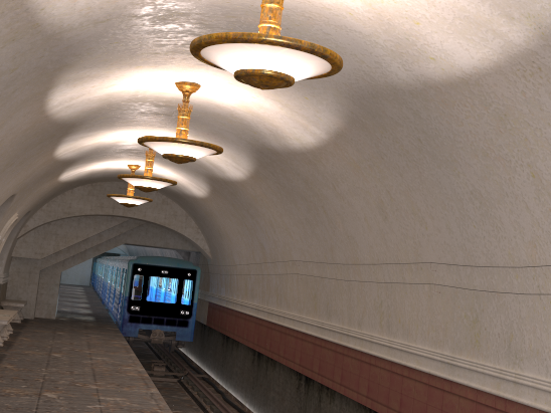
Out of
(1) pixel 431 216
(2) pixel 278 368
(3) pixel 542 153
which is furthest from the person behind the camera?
(2) pixel 278 368

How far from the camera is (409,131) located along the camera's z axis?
8420mm

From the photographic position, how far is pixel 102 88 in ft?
34.1

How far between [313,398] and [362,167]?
5553 mm

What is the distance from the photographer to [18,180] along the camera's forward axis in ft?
48.8

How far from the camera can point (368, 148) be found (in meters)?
9.65

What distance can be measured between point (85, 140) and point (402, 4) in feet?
30.6

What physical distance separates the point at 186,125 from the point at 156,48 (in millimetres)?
1844

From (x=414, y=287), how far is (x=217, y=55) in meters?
5.34

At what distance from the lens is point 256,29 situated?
7.88 metres

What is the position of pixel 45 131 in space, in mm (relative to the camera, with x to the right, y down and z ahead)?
(-3022, -996, 11862)

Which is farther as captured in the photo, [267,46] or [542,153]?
[542,153]

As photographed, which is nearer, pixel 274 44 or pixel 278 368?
pixel 274 44

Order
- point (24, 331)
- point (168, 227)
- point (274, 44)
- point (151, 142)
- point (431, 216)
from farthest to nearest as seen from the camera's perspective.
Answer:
point (168, 227) → point (24, 331) → point (151, 142) → point (431, 216) → point (274, 44)

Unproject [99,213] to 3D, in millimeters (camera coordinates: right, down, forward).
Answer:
(-4778, 185, 24427)

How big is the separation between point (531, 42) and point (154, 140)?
5344 mm

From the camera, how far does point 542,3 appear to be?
17.3 ft

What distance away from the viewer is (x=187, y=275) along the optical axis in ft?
87.8

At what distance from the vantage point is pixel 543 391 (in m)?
7.40

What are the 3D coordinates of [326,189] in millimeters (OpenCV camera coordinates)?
(691, -233, 12080)

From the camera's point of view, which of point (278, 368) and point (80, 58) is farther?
point (278, 368)

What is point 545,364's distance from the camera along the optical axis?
24.3ft

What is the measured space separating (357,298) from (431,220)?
3.38 meters
